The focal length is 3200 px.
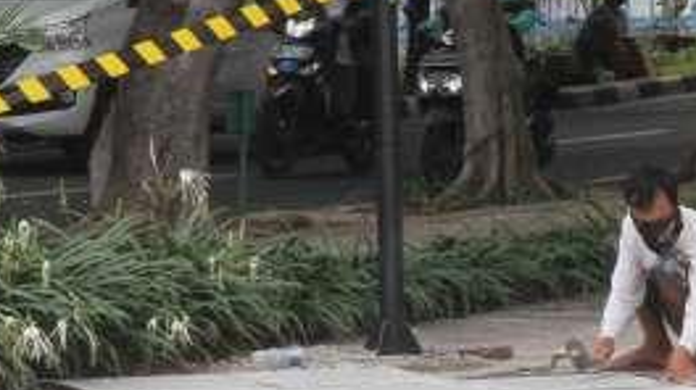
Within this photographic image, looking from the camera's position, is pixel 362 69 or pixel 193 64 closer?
pixel 193 64

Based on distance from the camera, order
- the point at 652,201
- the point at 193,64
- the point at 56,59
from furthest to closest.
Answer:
1. the point at 56,59
2. the point at 193,64
3. the point at 652,201

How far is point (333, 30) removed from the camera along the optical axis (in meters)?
24.1

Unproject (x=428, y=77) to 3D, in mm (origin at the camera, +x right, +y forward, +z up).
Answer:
(634, 25238, 926)

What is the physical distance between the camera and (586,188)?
22.8 meters

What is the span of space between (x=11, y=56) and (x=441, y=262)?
8.45 m

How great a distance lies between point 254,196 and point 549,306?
277 inches

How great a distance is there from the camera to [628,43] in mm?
36690

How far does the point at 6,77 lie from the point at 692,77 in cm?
1484

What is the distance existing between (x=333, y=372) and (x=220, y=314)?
2.20ft

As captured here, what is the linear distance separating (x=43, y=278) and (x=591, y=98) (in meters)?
21.4

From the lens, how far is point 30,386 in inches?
514

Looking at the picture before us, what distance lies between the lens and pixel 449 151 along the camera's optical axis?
2270 centimetres

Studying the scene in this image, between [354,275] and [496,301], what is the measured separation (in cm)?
112

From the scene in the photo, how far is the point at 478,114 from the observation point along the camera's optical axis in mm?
20704

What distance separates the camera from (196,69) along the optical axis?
657 inches

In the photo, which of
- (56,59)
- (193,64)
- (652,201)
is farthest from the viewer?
(56,59)

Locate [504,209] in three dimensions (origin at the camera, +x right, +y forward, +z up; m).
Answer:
(0.99, 20.24, -0.09)

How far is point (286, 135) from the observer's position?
24.3m

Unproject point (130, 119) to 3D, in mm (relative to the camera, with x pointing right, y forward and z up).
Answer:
(-1134, 16777, 392)

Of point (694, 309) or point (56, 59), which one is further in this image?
point (56, 59)

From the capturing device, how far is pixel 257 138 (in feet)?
80.1

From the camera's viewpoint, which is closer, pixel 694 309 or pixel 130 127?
pixel 694 309
